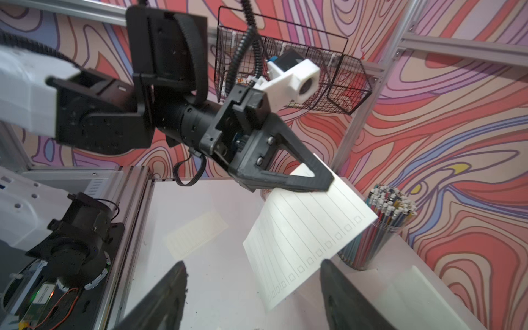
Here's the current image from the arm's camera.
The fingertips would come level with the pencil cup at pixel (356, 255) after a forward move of 238 mm.
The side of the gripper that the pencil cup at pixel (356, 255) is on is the right.
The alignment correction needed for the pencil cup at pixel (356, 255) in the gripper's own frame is 235 mm to the right and 282 mm down.
